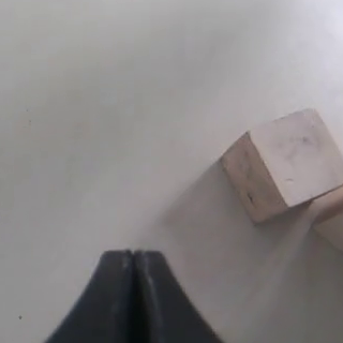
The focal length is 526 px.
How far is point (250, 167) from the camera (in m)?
0.25
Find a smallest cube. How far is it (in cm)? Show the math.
Position in the image: (286, 163)
Opposite edges: (235, 187), (332, 138)
Span in the image = √((332 - 235)² + (187 - 138)²) = 109 px
Real span ≈ 5.2 cm
Distance = focal length × real span / span in the image = 526 × 5.2 / 109 = 25.1 cm
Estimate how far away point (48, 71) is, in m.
0.28
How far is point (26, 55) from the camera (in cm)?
28.3
